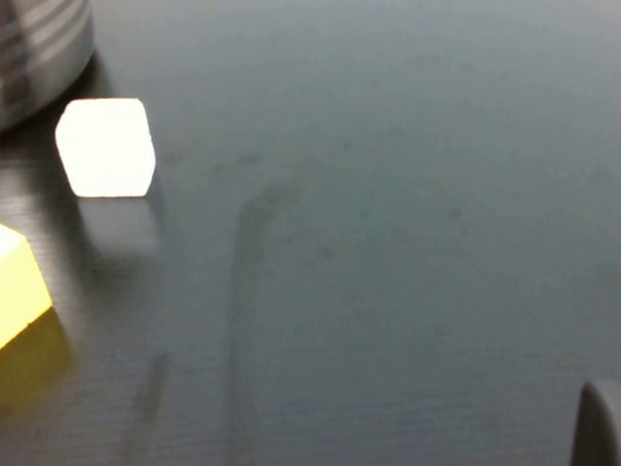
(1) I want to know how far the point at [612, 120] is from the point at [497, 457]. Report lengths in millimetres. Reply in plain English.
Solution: The distance from the point at [612, 120] to the point at [497, 457] is 210mm.
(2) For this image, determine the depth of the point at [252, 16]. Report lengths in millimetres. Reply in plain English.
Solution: Seen from the camera, the point at [252, 16] lies at a depth of 442mm.
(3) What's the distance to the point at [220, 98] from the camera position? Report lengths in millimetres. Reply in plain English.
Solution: Looking through the camera, the point at [220, 98] is about 380mm away.
